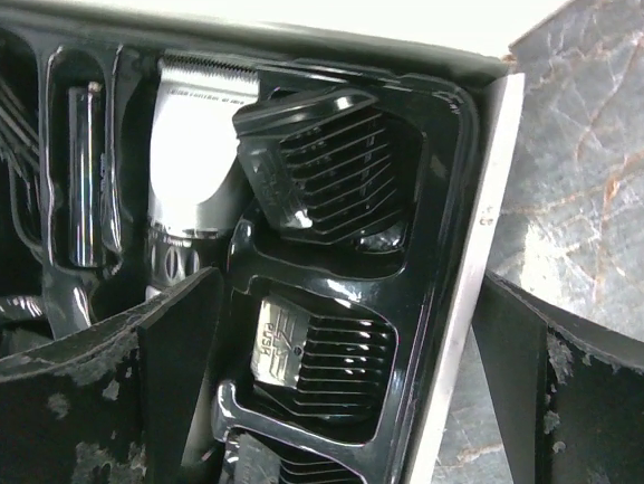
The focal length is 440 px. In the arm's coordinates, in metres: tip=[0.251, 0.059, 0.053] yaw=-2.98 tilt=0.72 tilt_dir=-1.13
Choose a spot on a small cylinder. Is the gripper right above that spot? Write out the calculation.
Small cylinder: pixel (85, 98)
Spot straight below the gripper: (344, 277)
Error right in the picture ~ -0.083 m
Error up in the picture ~ 0.060 m
Picture right, in the arm's axes = (cos(yaw), sin(yaw)) = (cos(-2.98), sin(-2.98)) = (-0.987, -0.161)
Picture up, in the arm's axes = (-sin(yaw), cos(yaw)) = (0.161, -0.987)
Move = error right * picture right + error up * picture up = -0.083 * (-0.987, -0.161) + 0.060 * (0.161, -0.987) = (0.092, -0.046) m
Target = tip + move = (0.251, 0.059) + (0.092, -0.046) = (0.343, 0.013) m
Length of the move = sqrt(0.092**2 + (-0.046)**2) = 0.103 m
Lined up (within 0.02 m)? 0.103 >= 0.02, so no
